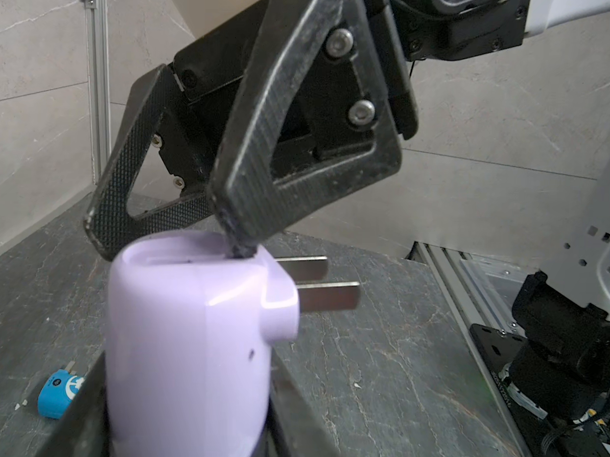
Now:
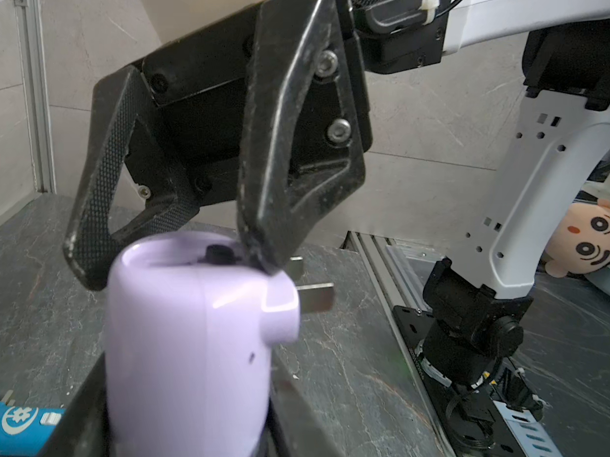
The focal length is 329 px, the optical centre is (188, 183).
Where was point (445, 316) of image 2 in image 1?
[541, 338]
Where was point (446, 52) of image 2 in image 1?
moved
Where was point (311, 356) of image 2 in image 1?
[375, 366]
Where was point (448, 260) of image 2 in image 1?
[542, 274]
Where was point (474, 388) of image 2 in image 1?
[577, 424]
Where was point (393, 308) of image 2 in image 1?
[471, 327]
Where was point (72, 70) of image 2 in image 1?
[133, 69]
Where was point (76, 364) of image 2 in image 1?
hidden
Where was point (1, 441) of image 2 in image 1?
[64, 406]
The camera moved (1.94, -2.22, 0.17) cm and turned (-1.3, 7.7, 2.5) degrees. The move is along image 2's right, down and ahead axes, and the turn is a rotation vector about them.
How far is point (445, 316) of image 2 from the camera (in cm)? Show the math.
Same point in image 1: (541, 338)
Lens distortion: small, but non-square pixels can throw off triangulation
Estimated depth ~ 39.3 cm
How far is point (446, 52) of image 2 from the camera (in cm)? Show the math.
Same point in image 1: it moved, so can't triangulate
Estimated depth ~ 20.7 cm
